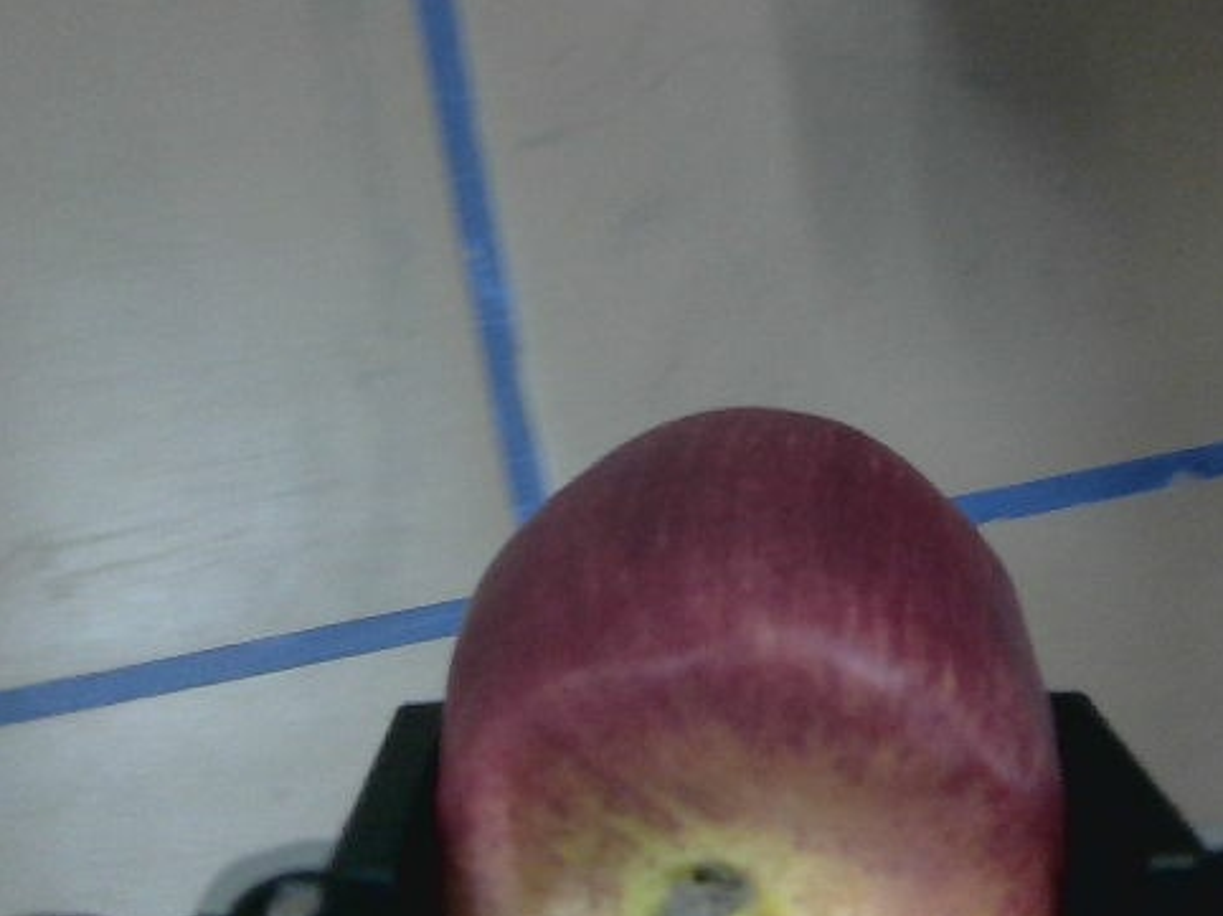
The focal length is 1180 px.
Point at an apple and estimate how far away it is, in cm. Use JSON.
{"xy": [749, 701], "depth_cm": 11.7}
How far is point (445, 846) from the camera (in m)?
0.13
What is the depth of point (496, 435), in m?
0.31
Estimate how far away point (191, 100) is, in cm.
28.4
